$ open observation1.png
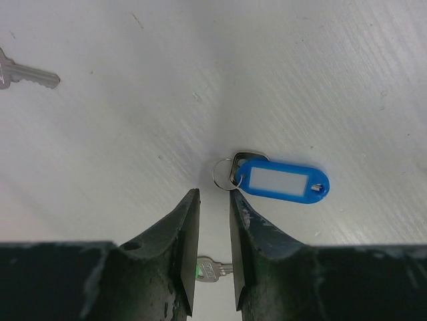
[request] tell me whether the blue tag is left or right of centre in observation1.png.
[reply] Right
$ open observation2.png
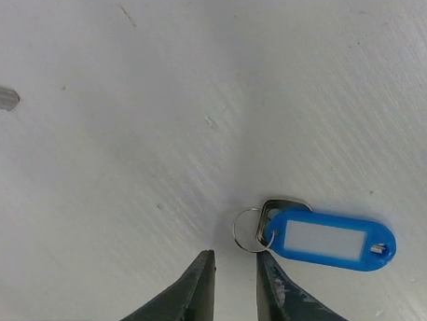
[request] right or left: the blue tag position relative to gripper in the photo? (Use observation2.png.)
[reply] Right
